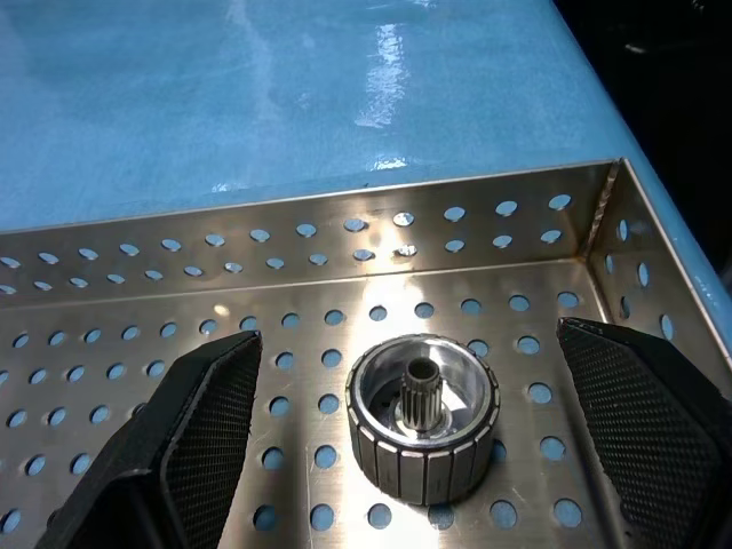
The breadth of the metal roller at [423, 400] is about 4 centimetres.
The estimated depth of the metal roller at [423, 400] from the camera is 10 centimetres.
